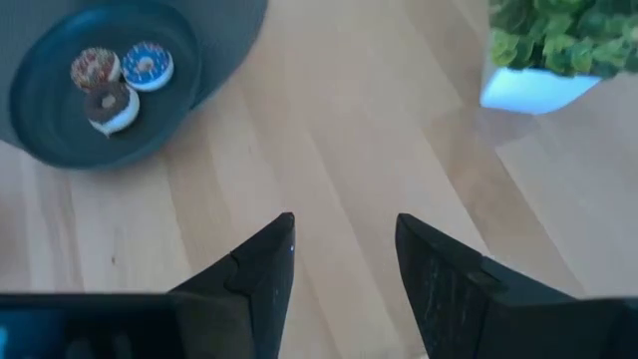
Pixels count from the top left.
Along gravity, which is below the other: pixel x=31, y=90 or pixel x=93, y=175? Pixel x=93, y=175 is lower.
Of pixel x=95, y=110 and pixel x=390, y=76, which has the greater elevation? Pixel x=95, y=110 is higher.
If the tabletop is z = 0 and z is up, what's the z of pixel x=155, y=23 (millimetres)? It's 18 mm up.
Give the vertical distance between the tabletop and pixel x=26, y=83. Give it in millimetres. Its height is 27 mm.
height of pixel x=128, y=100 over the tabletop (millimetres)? Its height is 27 mm.
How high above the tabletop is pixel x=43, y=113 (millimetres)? Its height is 17 mm.
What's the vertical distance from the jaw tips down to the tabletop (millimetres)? The tips are 159 mm up.
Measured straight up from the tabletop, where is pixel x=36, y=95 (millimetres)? It's 21 mm up.
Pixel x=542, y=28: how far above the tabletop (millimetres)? Its height is 103 mm.
